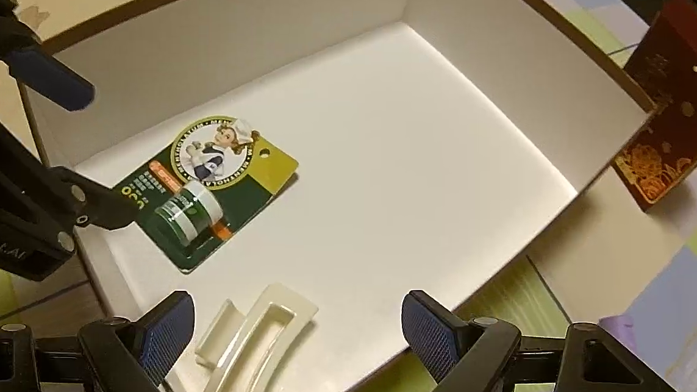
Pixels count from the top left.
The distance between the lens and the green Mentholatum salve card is 31.1 cm.
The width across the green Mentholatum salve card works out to 10.6 cm.
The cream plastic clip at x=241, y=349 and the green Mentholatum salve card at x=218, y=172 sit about 12.7 cm from each other.
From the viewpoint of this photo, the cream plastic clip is 23.4 cm away.
